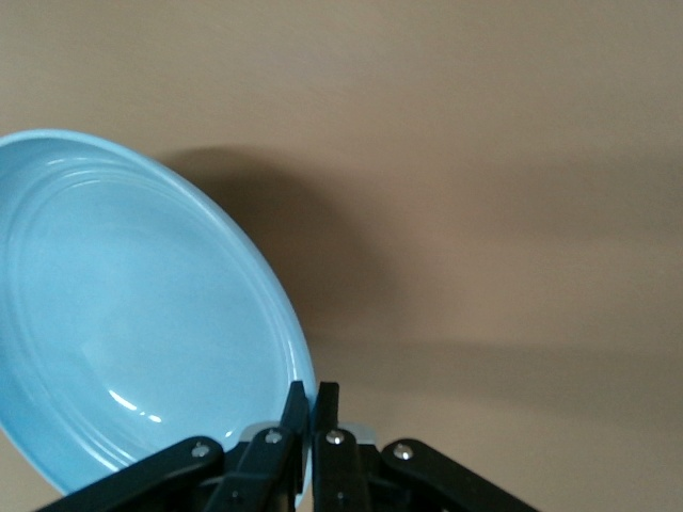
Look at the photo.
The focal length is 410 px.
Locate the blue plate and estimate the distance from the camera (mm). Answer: 128,319, 196 millimetres
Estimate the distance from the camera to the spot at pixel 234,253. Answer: 160 millimetres
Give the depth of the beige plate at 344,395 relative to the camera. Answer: I can't spot any beige plate.
